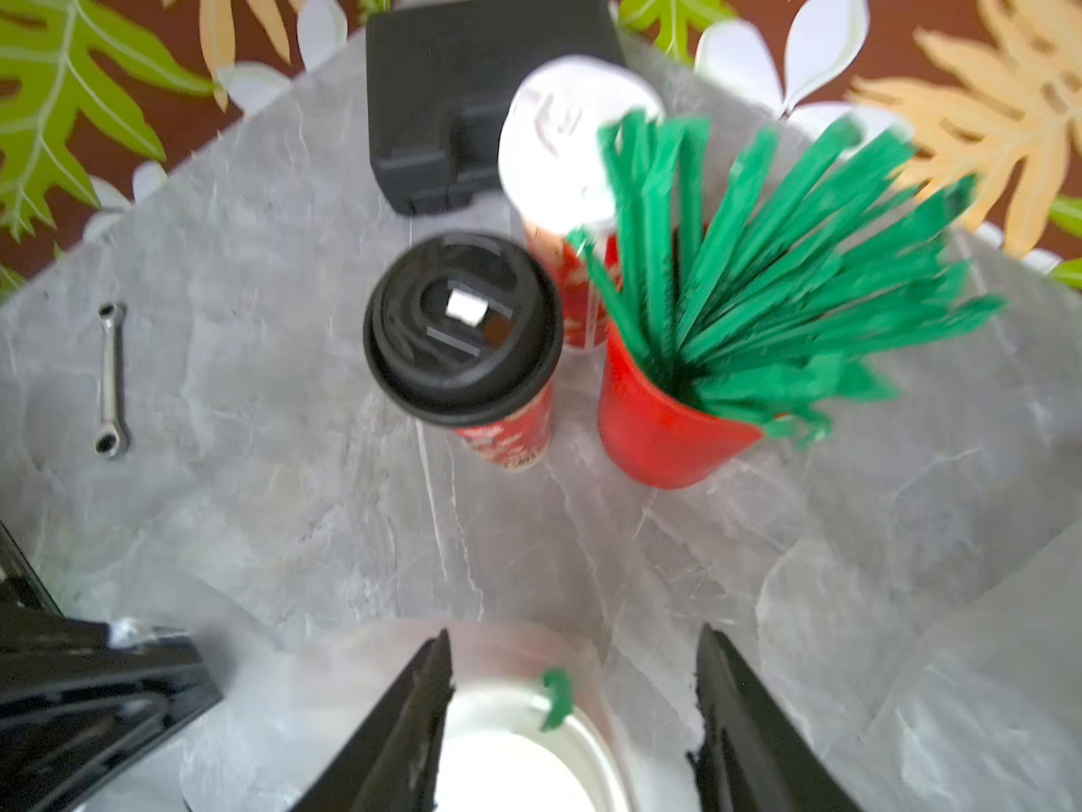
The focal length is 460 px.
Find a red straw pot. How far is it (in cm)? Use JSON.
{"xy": [671, 444], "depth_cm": 24.7}
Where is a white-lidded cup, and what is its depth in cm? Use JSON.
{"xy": [581, 91], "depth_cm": 23.2}
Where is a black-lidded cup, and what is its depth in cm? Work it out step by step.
Position in the image: (464, 328)
Edges: (381, 279), (549, 381)
Span in pixels = sqrt((549 - 381)**2 + (381 - 279)**2) = 197 px
Physical span ~ 8.3 cm
Distance = focal length * physical span / span in pixels = 460 * 8.3 / 197 = 19.4 cm
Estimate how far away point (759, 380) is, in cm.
17.1
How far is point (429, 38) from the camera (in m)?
0.413
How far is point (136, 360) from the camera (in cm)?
39.1
